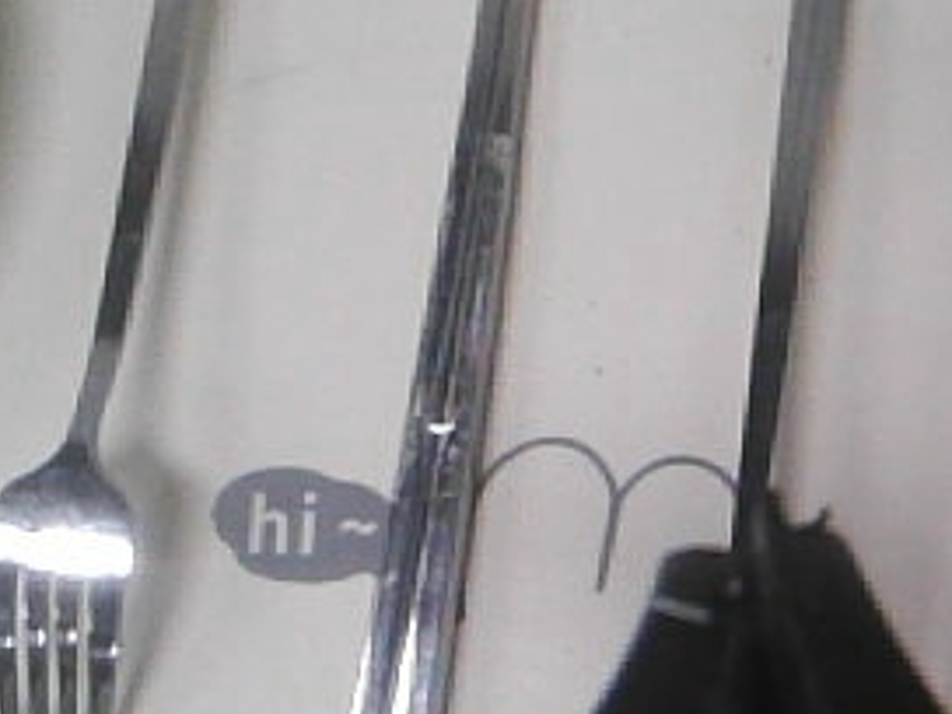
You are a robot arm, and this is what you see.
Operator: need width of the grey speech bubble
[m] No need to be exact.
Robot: 0.02
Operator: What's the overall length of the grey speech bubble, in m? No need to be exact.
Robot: 0.03
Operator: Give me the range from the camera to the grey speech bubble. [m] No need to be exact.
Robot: 0.29
